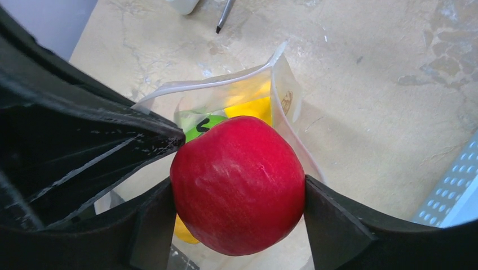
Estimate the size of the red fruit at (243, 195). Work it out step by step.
True size ≈ 6.4 cm
Edge pixels: (205, 133), (273, 244)
Size in pixels = √((273 − 205)² + (244 − 133)²) = 130 px
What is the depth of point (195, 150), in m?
0.12
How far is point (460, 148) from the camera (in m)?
0.27
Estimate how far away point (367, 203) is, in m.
0.30
